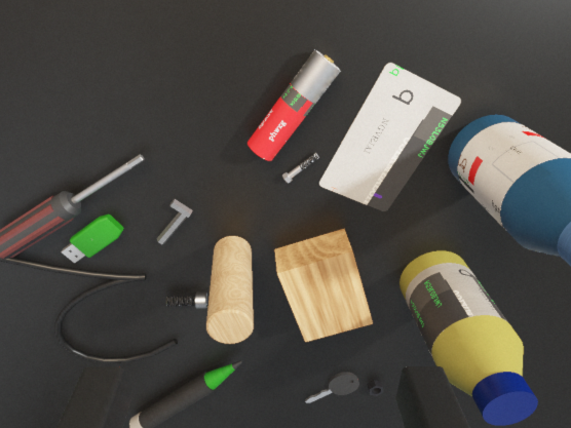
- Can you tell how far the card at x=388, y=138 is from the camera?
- 0.276m, roughly.
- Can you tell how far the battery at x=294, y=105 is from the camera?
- 0.242m, roughly.
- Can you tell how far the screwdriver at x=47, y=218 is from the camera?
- 0.265m, roughly.
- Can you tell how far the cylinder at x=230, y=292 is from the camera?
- 0.252m, roughly.
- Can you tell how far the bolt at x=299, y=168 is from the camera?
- 0.277m, roughly.
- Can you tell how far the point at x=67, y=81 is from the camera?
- 0.242m, roughly.
